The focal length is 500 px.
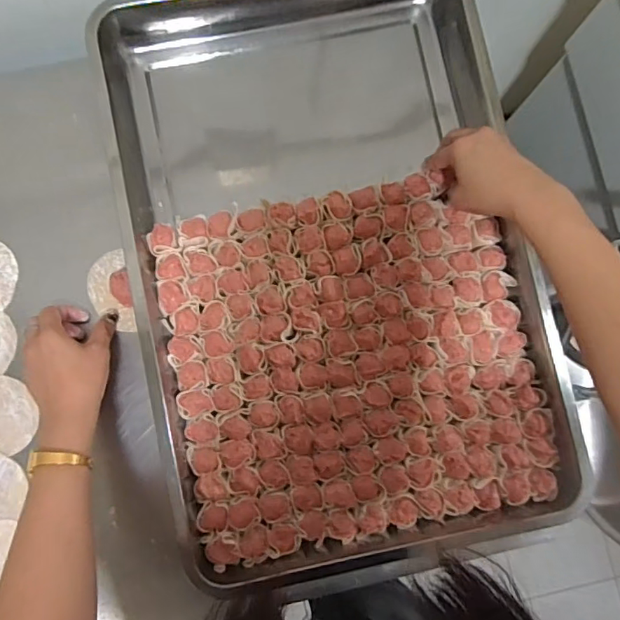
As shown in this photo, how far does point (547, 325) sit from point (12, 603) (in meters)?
0.497

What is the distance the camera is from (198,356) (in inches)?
19.20

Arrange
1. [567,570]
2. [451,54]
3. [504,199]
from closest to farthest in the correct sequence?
[504,199] < [451,54] < [567,570]

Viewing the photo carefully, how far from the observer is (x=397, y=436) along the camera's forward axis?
49.2cm

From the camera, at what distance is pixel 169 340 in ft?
1.619

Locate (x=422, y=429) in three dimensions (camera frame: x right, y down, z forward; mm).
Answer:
(111, 120, 492)

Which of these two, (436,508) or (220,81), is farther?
(220,81)

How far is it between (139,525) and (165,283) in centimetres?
24.9

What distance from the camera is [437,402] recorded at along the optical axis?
49.6 centimetres

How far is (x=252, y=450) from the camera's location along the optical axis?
479mm

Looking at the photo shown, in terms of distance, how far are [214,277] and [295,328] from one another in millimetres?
95

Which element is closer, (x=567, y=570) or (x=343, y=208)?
(x=343, y=208)

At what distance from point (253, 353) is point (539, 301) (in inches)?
11.19

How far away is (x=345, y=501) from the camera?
476 mm

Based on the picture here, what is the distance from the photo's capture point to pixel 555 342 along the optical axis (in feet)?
1.605

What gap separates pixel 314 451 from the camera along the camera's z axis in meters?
0.480

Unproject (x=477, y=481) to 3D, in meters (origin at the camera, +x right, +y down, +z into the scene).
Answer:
(0.163, 0.169, 0.485)

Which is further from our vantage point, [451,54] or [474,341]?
[451,54]

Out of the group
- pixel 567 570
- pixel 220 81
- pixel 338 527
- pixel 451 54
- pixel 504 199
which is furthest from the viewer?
pixel 567 570

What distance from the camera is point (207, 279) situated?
49.9cm

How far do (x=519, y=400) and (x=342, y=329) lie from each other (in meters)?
0.188

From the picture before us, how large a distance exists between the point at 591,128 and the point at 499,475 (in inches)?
17.04

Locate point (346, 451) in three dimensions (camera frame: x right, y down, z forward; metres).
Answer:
(0.036, 0.141, 0.488)
